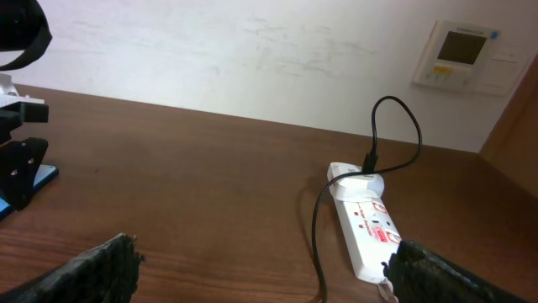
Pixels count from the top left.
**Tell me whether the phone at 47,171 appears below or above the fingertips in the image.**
Above.

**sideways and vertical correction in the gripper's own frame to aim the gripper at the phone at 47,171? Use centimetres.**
28.3 cm to the left, then 9.7 cm down.

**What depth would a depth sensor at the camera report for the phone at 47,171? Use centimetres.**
About 34.7 cm.

